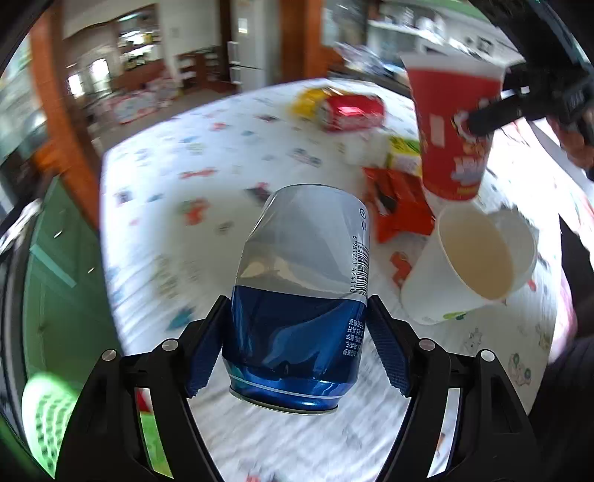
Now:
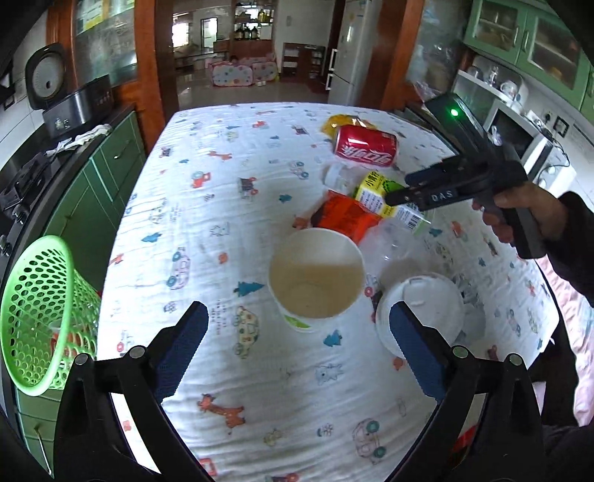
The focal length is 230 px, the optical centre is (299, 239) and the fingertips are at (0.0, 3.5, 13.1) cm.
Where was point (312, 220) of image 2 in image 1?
[383, 205]
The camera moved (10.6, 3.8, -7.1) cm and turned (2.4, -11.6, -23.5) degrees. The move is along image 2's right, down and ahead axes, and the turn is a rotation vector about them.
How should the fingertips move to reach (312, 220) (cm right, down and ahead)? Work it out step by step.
Match in image 1: (383, 205)
Lens distortion: small
Corrected for the turn = (383, 205) rotated by (-2.4, 11.6, 23.5) degrees = (445, 262)
Shift in x = 445 - 312 = 133 px
Pixels from centre = 445 - 299 = 146 px
Depth = (focal length * move right - pixels from centre * move ahead) / shift = (230 * 10.6 - 146 * (-7.1)) / 133 = (2438 - (-1036.6)) / 133 = 3474.6 / 133 = 26.1 cm
Right of the camera = (x - centre x) * depth / focal length = (312 - 299) * 26.1 / 230 = 1.5 cm
Down from the camera = (y - centre y) * depth / focal length = (220 - 239) * 26.1 / 230 = -2.2 cm
From the fingertips = (right, down, depth) - fingertips = (1.5, -2.2, 26.1) - (0.0, 3.5, 13.1) = (1.5, -5.7, 13.0) cm
Between the fingers? no
